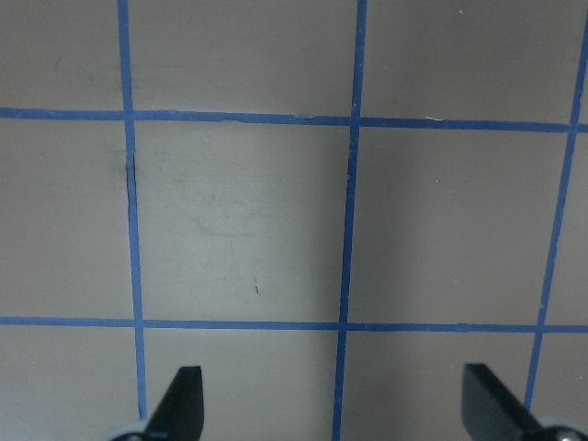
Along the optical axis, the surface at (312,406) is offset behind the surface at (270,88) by 3.2 inches.
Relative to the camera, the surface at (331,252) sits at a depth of 19.2 inches.
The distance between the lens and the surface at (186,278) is 19.2 inches.
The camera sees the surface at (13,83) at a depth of 17.3 inches.
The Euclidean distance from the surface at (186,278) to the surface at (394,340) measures 10.2 inches.
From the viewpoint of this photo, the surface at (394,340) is 20.2 inches away.
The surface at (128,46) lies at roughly 17.1 inches from the camera.
